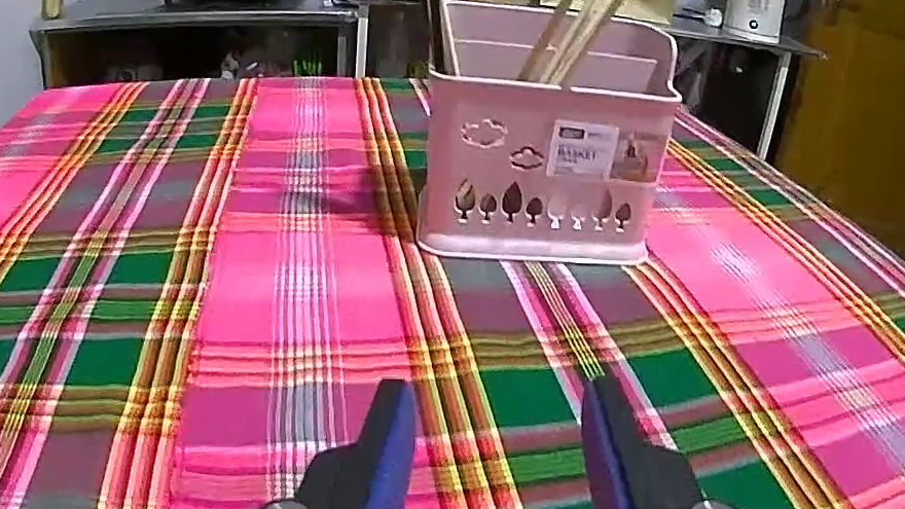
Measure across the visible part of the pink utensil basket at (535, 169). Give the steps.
Physical size ≈ 13.7 cm
Edges: (429, 127), (666, 145)
Size in pixels = √((666 − 429)² + (145 − 127)²) = 238 px
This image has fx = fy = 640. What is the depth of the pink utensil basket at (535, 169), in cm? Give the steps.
Distance = focal length × physical size ÷ size in pixels = 640 × 13.7 ÷ 238 = 36.8 cm
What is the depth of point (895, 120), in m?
1.619
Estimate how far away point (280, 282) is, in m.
0.330
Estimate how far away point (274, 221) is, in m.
0.390
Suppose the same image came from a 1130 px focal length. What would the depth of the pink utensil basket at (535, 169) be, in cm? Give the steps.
Distance = focal length × physical size ÷ size in pixels = 1130 × 13.7 ÷ 238 = 65.0 cm
